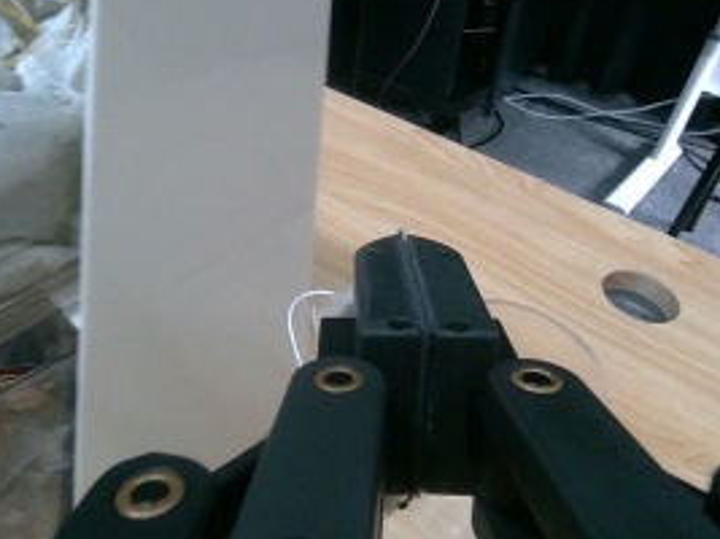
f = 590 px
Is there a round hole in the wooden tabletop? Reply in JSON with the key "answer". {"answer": "yes"}
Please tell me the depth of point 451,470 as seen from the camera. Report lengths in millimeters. 85
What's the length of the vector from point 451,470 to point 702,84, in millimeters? 1747
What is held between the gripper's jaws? nothing clearly visible
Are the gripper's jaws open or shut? shut
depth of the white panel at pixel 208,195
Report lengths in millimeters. 172
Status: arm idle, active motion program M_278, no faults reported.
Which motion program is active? M_278
